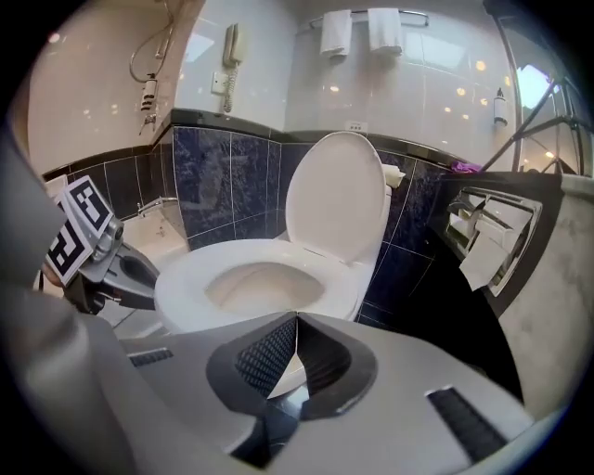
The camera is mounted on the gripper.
the spot at pixel 303,116 depth (cm) ... 60.0
depth to the spot at pixel 324,176 (cm) ... 47.1
point-to-point distance the spot at pixel 303,116–the spot at pixel 264,223 (cm) ... 65.0
the spot at pixel 200,150 distance from lens (cm) ... 39.8
the spot at pixel 299,206 depth value (cm) ... 53.4
straight-line distance the spot at pixel 363,268 to the spot at pixel 200,150 (cm) ... 73.8
d_depth(the spot at pixel 264,223, the spot at pixel 363,268) (cm) ... 36.8
the spot at pixel 224,167 z distance from camera (cm) ... 50.6
